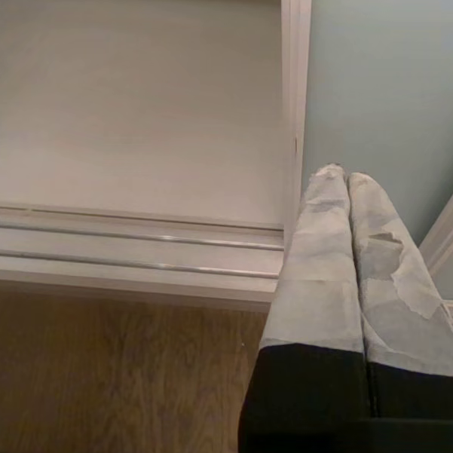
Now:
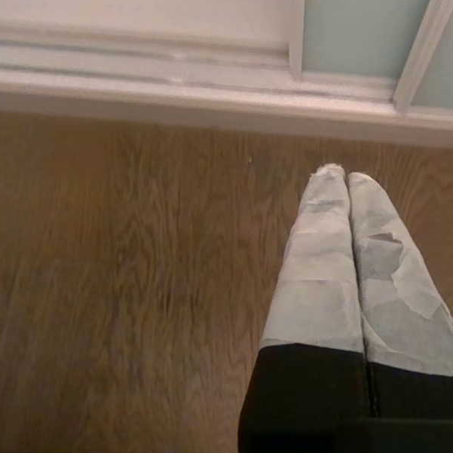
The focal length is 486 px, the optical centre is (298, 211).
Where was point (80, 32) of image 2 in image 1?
[65, 211]
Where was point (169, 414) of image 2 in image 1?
out of view
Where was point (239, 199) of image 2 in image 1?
[230, 391]
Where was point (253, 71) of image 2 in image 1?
[246, 254]
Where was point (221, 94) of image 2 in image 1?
[212, 280]
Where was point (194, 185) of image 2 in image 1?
[182, 374]
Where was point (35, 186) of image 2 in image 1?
[8, 377]
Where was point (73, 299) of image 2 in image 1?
out of view
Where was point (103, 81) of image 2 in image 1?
[87, 266]
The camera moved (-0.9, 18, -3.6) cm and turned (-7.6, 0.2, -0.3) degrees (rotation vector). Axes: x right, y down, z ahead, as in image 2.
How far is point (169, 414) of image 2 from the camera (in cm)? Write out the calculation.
Same point in image 1: out of view, so can't triangulate
Depth by eye ≈ 64.2 cm
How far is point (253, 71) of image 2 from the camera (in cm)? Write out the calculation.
Same point in image 1: (246, 254)
Lens distortion: small
Without the rotation = (246, 254) rotated by (7.6, -0.2, 0.3) degrees = (244, 189)
Disparity in y = 189 - 71 = 118 px
Pixels from centre = 189 - 211 = -22 px
Depth = (focal length × move down - pixels from centre × move ahead) / disparity = (486 × 18 - (-22) × (-3.6)) / 118 = (8748 - 79.2) / 118 = 8668.8 / 118 = 73.5 cm
